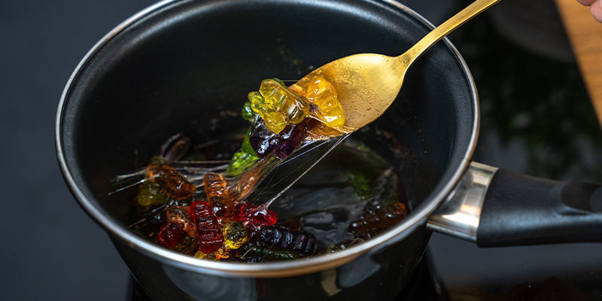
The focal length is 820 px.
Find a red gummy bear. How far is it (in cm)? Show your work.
Position in the image: (206, 227)
Edge pixels: (198, 201), (214, 251)
Apparent size = sqrt((214 - 198)^2 + (251 - 201)^2) = 52 px
Actual size: about 1.6 cm
Distance from the camera = focal length * actual size / apparent size = 820 * 1.6 / 52 = 25.2 cm
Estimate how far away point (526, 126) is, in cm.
29.7
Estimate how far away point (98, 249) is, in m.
0.271
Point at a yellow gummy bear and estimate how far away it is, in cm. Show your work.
Position in the image: (278, 105)
Edge pixels: (251, 92), (304, 118)
Apparent size = sqrt((304 - 251)^2 + (118 - 92)^2) = 59 px
Actual size: about 1.8 cm
Distance from the camera = focal length * actual size / apparent size = 820 * 1.8 / 59 = 25.0 cm
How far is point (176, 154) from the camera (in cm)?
29.3
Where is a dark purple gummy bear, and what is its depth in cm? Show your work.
Position in the image: (279, 140)
Edge pixels: (250, 144), (319, 123)
Apparent size = sqrt((319 - 250)^2 + (144 - 123)^2) = 72 px
Actual size: about 2.2 cm
Distance from the camera = focal length * actual size / apparent size = 820 * 2.2 / 72 = 25.1 cm
